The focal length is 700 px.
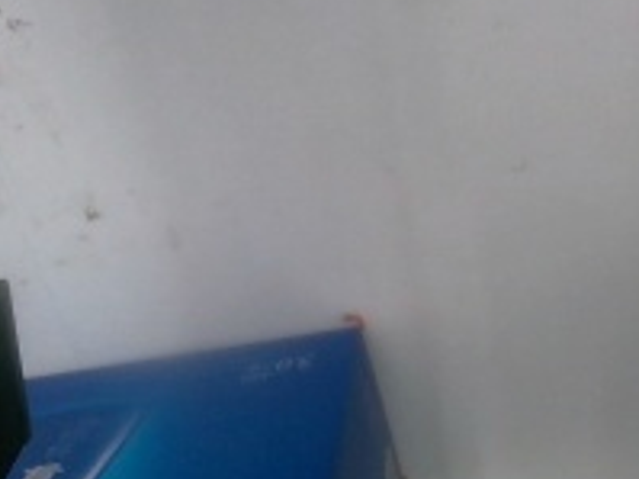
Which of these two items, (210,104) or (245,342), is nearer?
(210,104)

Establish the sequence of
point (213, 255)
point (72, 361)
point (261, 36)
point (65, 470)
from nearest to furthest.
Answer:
point (65, 470)
point (261, 36)
point (213, 255)
point (72, 361)

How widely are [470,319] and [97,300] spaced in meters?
0.19

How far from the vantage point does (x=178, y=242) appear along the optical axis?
334mm

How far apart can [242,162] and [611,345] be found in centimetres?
18.9

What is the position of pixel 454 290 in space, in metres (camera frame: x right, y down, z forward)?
(0.062, 0.024, 0.324)

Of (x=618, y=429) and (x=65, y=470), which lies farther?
(x=618, y=429)

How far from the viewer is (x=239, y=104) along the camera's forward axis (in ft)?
1.01

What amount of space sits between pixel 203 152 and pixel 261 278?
0.07 meters

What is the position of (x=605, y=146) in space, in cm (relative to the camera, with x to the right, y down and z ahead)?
(11.7, -3.8, 29.3)

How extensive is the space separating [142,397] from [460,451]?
16.3cm

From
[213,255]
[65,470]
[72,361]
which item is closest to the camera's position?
[65,470]

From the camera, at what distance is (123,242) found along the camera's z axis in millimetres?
338

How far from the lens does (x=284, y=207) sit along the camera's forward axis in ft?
1.05

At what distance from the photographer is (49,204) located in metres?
0.34

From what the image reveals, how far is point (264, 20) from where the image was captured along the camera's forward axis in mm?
293

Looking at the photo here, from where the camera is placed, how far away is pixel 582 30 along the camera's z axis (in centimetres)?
27.9

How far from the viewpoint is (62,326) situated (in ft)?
1.18

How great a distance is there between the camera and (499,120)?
0.29m

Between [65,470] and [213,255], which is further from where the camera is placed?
[213,255]

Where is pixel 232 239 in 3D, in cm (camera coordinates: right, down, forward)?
(-4.1, 0.0, 33.0)

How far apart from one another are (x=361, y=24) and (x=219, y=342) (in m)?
0.17

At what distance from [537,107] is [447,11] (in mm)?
53
